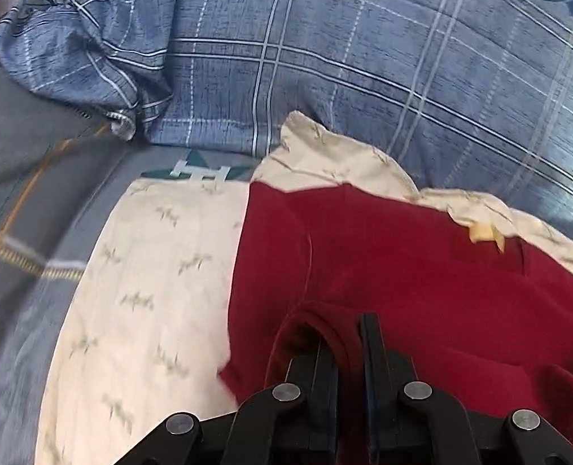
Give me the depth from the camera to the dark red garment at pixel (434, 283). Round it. around 21 centimetres
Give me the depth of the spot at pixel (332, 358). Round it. around 10 centimetres
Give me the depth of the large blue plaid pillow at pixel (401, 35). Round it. around 27 centimetres
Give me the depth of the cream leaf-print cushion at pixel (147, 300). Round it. around 22 centimetres
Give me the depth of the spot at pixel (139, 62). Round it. around 28 centimetres
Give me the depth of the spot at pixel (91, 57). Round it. around 26 centimetres
